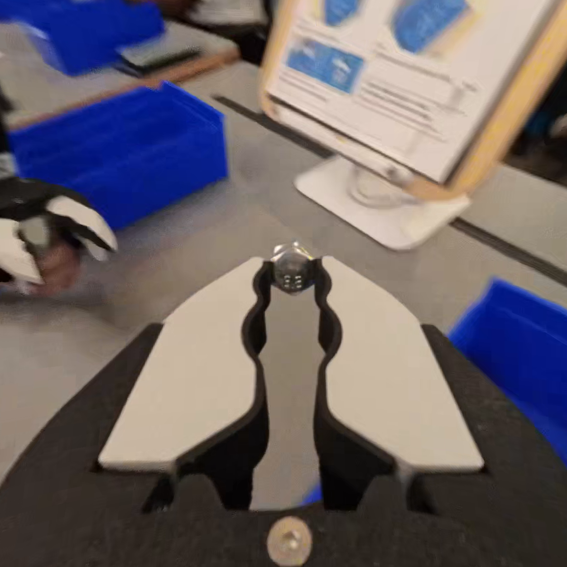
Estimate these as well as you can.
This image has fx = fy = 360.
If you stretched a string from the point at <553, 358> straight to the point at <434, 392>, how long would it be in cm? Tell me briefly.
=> Roughly 30.0cm.
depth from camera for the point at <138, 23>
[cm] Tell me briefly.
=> It's about 95.3cm away.
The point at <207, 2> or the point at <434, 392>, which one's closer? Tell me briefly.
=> The point at <434, 392> is the nearer one.
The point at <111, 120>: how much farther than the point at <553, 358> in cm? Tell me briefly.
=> Roughly 34.7cm.
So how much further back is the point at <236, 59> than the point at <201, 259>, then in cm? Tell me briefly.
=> Approximately 49.5cm.
